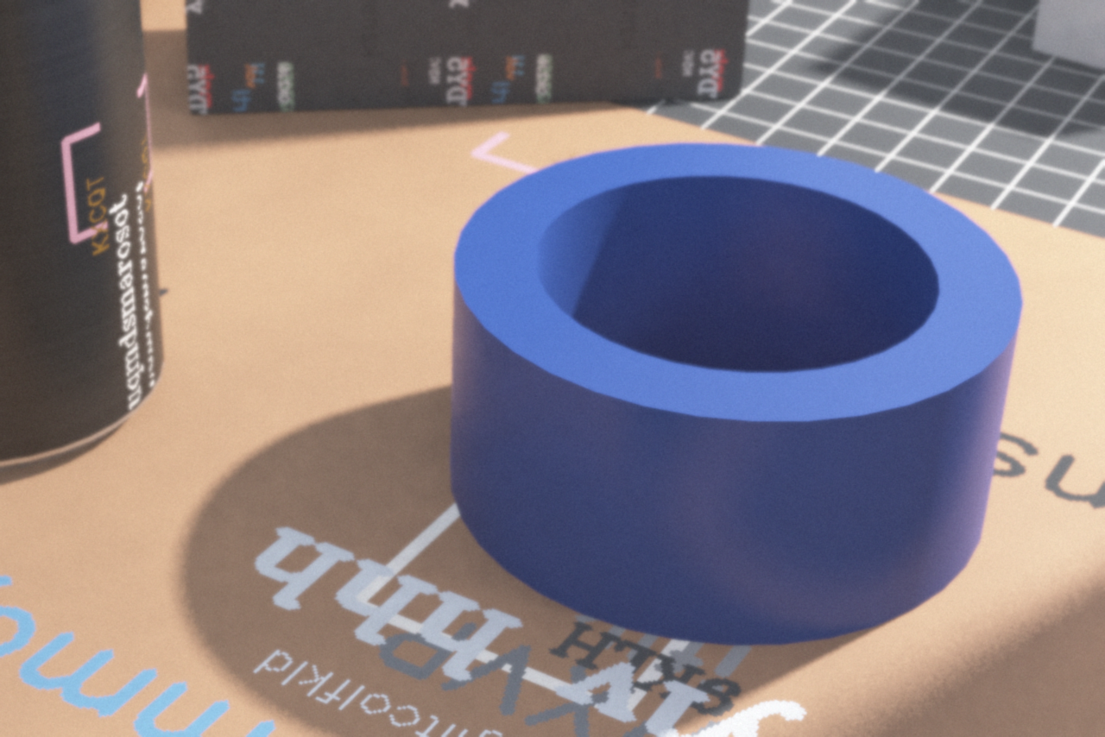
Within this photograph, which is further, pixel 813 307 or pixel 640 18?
pixel 640 18

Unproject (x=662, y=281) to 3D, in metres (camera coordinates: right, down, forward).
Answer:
(0.023, -0.018, 0.449)

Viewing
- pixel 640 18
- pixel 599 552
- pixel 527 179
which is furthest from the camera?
pixel 640 18

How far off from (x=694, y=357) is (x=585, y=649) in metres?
0.097

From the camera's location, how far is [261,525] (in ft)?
1.346

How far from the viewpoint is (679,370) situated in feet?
1.223

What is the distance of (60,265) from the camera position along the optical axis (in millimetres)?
402

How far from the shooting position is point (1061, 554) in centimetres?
41.3

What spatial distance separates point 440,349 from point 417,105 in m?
0.123

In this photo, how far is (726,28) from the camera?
573 mm

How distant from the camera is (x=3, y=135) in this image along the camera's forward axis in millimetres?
383

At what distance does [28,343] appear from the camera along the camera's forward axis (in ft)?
1.331

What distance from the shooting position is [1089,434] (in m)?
0.449

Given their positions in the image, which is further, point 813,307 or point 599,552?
point 813,307

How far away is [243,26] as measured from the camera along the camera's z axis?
0.551 m

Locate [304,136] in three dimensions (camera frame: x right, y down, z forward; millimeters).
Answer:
(-64, -60, 555)

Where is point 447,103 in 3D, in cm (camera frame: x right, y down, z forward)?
(-2.8, -7.0, 57.2)

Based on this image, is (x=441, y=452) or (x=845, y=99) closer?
(x=441, y=452)

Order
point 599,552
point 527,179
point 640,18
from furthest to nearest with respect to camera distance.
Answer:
point 640,18, point 527,179, point 599,552

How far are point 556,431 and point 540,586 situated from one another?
3.5cm

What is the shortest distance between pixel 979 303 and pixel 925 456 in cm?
3.7

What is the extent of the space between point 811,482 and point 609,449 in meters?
0.035

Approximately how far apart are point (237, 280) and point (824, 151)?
162 mm
